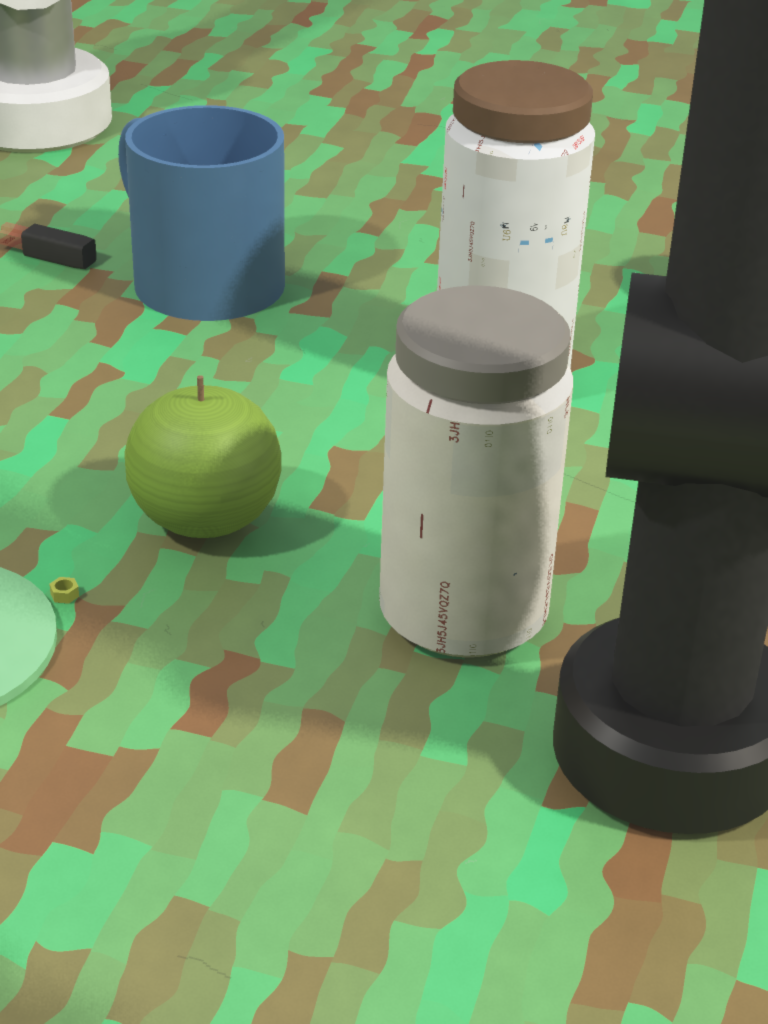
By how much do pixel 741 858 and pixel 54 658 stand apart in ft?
0.82

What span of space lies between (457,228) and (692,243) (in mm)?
272

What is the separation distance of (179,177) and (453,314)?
0.826 ft

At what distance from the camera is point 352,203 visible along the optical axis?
3.083ft

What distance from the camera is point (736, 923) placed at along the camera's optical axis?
1.723ft

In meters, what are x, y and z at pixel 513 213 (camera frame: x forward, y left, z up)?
(0.710, -0.054, 0.124)

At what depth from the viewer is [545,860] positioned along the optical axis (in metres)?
0.54

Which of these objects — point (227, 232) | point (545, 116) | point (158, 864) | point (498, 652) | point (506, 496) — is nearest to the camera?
point (158, 864)

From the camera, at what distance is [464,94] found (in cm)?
70.1

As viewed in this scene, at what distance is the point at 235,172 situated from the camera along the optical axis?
786 millimetres

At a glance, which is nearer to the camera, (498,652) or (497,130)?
(498,652)

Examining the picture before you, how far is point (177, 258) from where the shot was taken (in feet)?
2.65

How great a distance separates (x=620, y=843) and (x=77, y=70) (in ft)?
2.06

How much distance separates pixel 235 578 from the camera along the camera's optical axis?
0.66 m

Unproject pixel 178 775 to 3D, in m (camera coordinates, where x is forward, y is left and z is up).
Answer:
(0.571, 0.069, -0.088)

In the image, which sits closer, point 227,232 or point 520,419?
point 520,419

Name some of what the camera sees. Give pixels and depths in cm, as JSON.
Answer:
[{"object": "jar", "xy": [517, 182], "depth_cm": 70.2}, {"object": "mug", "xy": [205, 211], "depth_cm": 79.3}]

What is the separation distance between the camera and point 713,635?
525 mm
